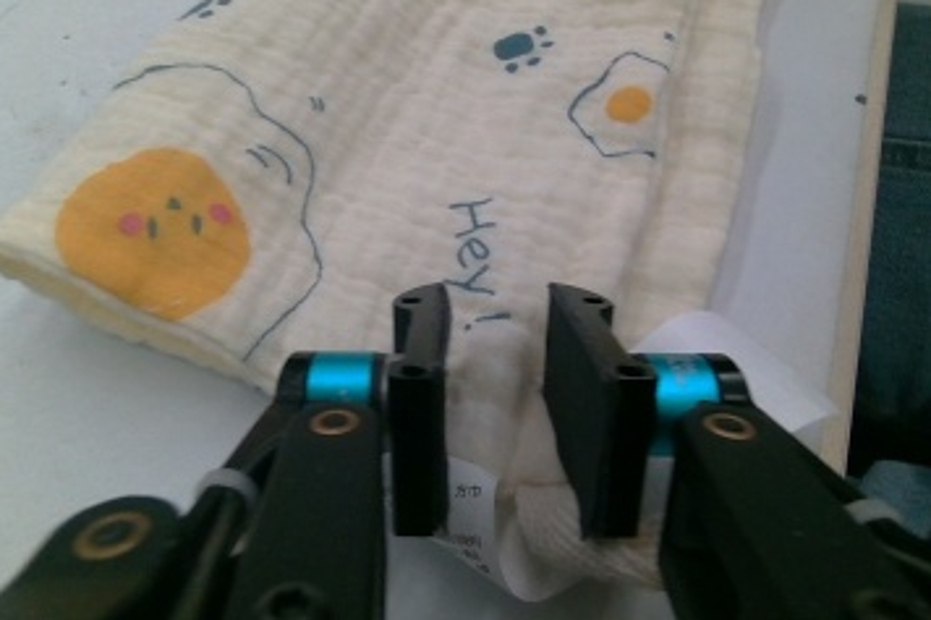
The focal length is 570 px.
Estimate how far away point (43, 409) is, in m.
0.118
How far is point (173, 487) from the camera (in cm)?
10.7
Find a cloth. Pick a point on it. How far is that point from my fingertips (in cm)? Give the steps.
Where the fingertips would meet: pixel (493, 338), depth ~ 11.2 cm
Cloth: pixel (346, 147), depth ~ 14.6 cm
Ahead = object depth - fingertip depth = 14.6 - 11.2 = 3.4 cm
Right of the fingertips ~ -3.5 cm
Down from the fingertips ~ -4.7 cm
Total distance = sqrt(ahead**2 + right**2 + down**2) = sqrt(3.4**2 + (-3.5)**2 + (-4.7)**2) = 6.8 cm
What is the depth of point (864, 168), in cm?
13.2
